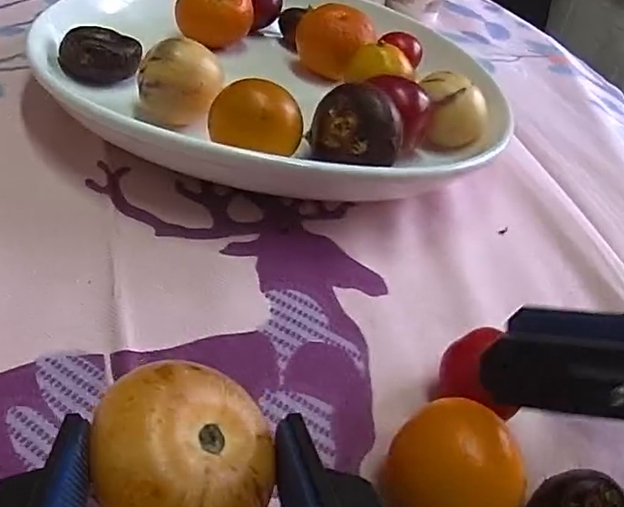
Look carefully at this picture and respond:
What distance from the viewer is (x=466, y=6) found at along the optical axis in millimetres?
531

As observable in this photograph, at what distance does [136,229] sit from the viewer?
0.654 feet

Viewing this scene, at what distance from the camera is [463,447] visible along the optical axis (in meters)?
0.130

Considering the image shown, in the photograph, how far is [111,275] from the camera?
180mm

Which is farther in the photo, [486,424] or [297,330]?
[297,330]

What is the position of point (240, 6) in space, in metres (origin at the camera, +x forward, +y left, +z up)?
(0.300, 0.035, 0.143)

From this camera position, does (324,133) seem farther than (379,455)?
Yes

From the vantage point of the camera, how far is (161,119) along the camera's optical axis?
0.231 metres

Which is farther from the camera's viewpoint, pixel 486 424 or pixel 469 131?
pixel 469 131

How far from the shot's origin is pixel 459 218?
0.256m

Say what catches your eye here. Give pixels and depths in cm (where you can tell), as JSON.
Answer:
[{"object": "yellow-orange striped fruit", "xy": [183, 456], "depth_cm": 10.1}, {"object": "white oval plate", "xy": [99, 108]}]

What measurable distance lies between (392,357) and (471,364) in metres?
0.033

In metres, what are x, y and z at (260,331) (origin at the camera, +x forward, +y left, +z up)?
(0.179, 0.016, -0.025)

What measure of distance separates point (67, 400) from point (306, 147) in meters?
0.158

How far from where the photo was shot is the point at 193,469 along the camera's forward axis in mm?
101

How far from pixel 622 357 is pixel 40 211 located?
7.79 inches

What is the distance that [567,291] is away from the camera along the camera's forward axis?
23.9 centimetres

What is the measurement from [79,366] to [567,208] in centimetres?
25.8
